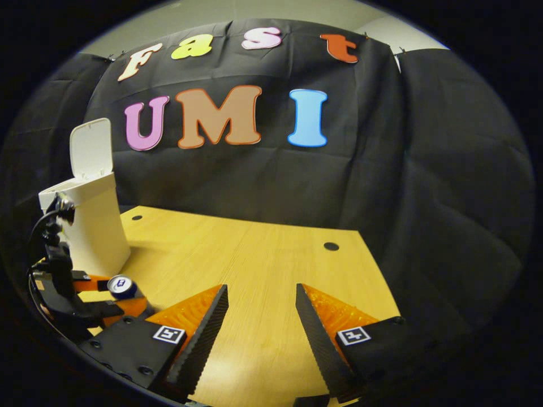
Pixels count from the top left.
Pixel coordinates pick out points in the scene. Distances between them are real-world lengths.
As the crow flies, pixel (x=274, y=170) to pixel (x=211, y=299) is 64.9 cm.
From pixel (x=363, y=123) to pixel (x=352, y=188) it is 31.7 cm.
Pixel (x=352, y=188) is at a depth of 72.6 cm.
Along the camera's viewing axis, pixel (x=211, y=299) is 10.8 cm out.
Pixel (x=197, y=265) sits 43.7 cm from the camera.
